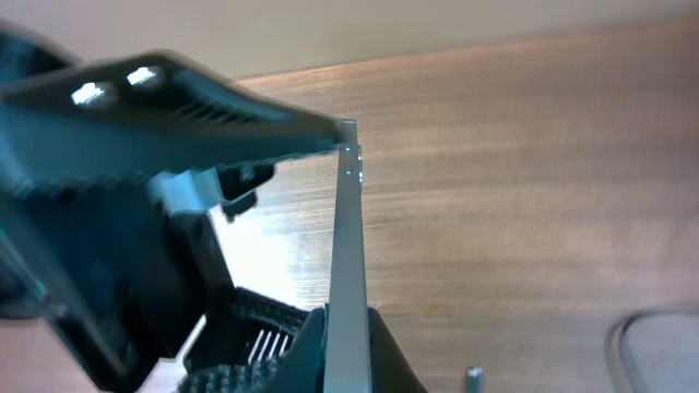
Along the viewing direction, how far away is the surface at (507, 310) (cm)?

38.8 cm

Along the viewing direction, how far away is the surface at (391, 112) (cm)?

52.2 cm

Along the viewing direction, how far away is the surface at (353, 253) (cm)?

9.2 cm

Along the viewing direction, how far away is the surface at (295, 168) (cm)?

52.1 cm

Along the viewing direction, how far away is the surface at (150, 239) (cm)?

14.0 cm

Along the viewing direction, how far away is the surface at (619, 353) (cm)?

35.2 cm

